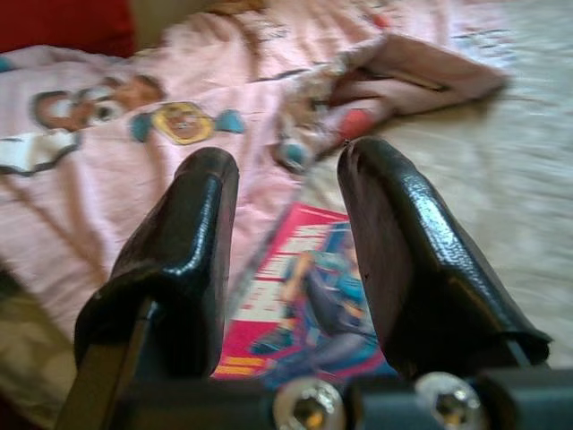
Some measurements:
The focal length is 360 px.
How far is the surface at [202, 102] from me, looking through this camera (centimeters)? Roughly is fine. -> It's 49 cm away.
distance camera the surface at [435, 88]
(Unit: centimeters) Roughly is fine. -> I'd estimate 53 cm.
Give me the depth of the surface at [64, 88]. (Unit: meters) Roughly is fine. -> The surface at [64, 88] sits about 0.55 m away.
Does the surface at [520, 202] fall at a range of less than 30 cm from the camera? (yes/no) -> No
